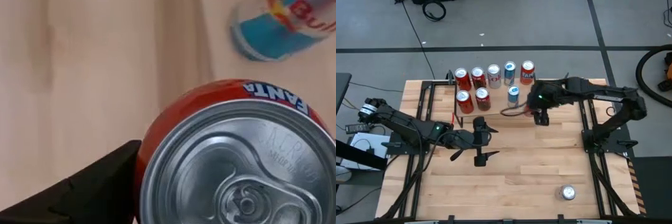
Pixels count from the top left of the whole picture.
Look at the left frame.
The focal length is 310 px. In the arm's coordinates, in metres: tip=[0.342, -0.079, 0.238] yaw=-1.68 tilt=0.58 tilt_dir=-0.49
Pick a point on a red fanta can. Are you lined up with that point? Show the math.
Red fanta can: pixel (247, 182)
Spot straight below the gripper: (239, 150)
Offset right in the image ~ -0.007 m (measured parallel to the ground, though from here the point appears right of the landing spot)
Offset up in the image ~ -0.008 m
Image right, in the arm's axes = (cos(yaw), sin(yaw)) = (cos(-1.68), sin(-1.68)) = (-0.109, -0.994)
Image up, in the arm's axes = (-sin(yaw), cos(yaw)) = (0.994, -0.109)
Move = offset right * image right + offset up * image up = -0.007 * (-0.109, -0.994) + (-0.008) * (0.994, -0.109) = (-0.007, 0.008) m
Goal = tip + move = (0.342, -0.079) + (-0.007, 0.008) = (0.335, -0.071) m
Distance to move = sqrt((-0.007)**2 + 0.008**2) = 0.011 m
Lined up (within 0.02 m)? 0.011 < 0.02, so yes
